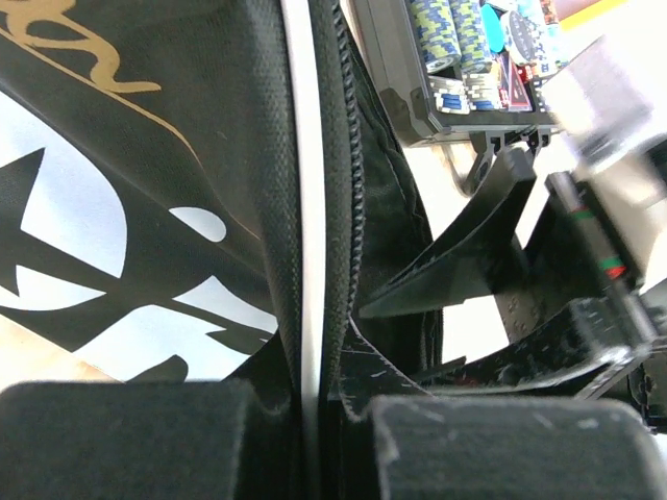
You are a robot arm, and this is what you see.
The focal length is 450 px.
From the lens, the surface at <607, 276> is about 6 inches away.
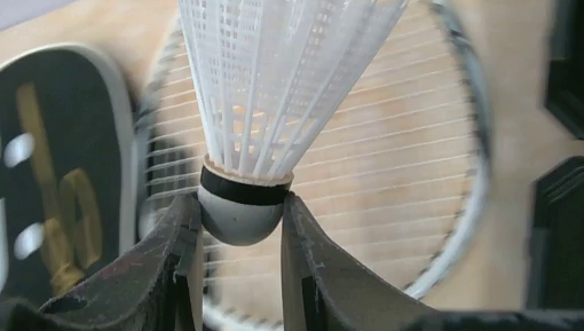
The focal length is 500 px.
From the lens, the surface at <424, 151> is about 10 inches away.
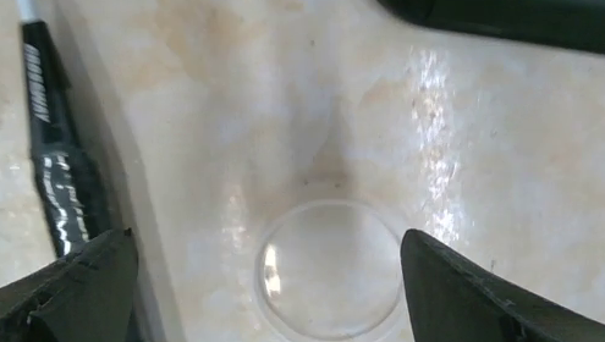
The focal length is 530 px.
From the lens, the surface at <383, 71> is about 8 inches away.
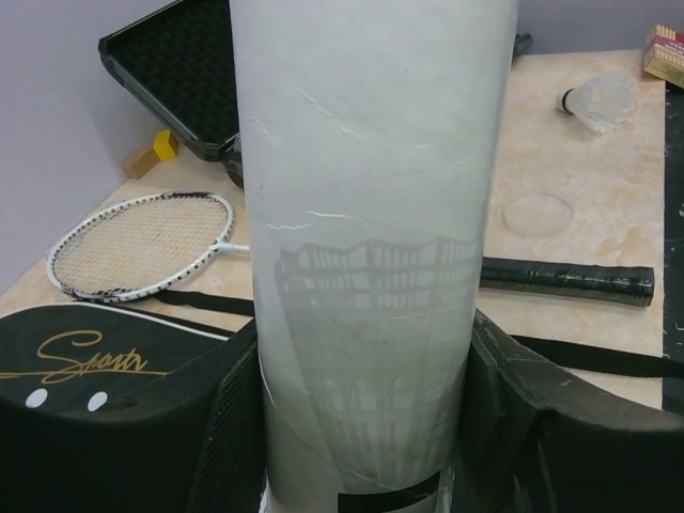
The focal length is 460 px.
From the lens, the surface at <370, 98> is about 3 inches away.
